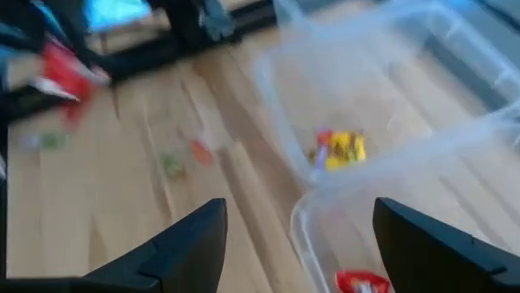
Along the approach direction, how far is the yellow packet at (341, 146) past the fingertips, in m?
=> 0.320
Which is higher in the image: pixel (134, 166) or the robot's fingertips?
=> pixel (134, 166)
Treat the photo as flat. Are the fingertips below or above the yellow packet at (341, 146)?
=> below
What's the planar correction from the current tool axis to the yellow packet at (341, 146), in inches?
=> right 3.2; down 3.4
